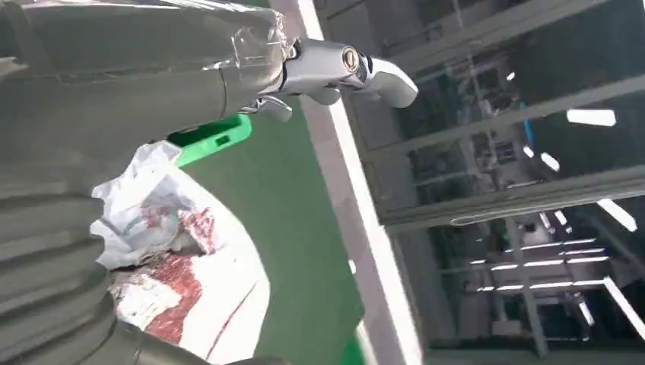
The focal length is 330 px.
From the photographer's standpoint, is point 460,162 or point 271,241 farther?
point 460,162

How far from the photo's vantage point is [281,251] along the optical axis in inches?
21.89

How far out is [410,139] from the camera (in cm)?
245.1

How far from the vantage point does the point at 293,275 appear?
22.41 inches

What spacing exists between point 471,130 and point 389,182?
0.691 meters

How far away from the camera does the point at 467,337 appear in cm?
261.0

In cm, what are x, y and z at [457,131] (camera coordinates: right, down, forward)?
(91.8, -37.6, 230.1)

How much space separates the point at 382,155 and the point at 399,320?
1.277m

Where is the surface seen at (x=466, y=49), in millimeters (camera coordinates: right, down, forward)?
(930, -903, 2170)

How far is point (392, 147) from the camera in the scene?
250.7 cm

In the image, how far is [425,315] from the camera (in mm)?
2685

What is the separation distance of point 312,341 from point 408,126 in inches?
82.12

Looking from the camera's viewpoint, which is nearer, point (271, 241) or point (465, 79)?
point (271, 241)

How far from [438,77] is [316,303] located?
2.100m

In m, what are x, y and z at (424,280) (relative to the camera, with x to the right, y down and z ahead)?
(0.788, 0.794, 2.664)

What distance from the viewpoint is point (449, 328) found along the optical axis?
2660 mm

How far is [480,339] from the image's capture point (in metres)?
2.559

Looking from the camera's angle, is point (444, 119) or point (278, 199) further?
point (444, 119)

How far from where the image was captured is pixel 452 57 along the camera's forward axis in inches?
87.66

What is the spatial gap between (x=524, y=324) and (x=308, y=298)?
2499 mm

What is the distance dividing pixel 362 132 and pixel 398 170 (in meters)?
0.407
